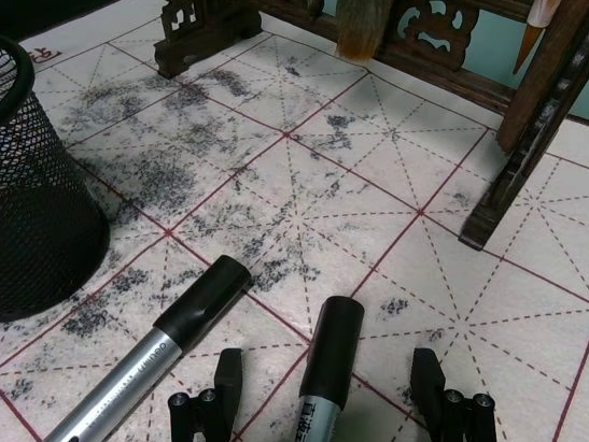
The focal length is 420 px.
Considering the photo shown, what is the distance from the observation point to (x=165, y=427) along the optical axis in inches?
6.72

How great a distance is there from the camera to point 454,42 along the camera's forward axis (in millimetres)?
216

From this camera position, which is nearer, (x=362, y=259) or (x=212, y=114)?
(x=362, y=259)

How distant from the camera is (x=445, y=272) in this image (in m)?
0.214

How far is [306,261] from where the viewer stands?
0.219m

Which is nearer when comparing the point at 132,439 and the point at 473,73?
the point at 132,439

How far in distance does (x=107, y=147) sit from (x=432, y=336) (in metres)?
0.226

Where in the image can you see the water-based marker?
(330, 340)

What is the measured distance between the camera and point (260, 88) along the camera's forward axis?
0.316 metres

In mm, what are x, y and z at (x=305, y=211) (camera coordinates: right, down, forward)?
(6, -5, 240)

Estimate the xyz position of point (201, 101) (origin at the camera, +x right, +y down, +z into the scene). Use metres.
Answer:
(-0.066, -0.085, 0.306)

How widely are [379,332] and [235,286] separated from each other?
70 millimetres

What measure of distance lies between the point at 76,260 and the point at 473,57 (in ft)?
0.953

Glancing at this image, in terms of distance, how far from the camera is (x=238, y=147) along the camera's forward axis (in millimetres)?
274

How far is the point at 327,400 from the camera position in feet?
0.530

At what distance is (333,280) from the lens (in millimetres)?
213

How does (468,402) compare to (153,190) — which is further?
(153,190)

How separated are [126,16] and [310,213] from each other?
28.2cm
